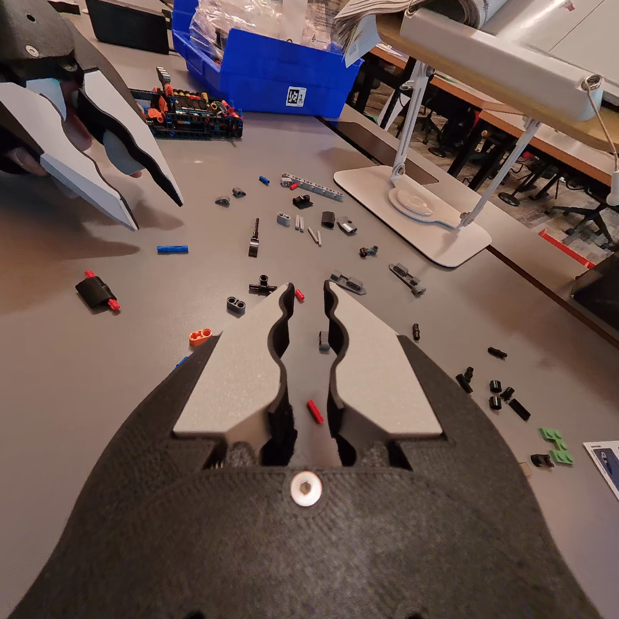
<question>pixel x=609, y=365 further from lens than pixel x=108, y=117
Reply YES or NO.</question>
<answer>YES</answer>
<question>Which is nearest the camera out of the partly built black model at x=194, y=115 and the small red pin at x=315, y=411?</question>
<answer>the small red pin</answer>
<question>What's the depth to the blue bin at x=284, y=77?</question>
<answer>45 cm, roughly.</answer>
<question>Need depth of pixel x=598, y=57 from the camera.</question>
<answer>Around 21 cm.</answer>
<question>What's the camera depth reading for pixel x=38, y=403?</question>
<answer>Looks like 14 cm.</answer>
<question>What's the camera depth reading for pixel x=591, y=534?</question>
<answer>17 cm, roughly.</answer>
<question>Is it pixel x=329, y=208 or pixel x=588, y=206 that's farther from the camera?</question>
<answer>Pixel x=588, y=206.</answer>
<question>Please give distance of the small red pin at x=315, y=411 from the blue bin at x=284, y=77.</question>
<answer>Straight line: 55 cm.</answer>
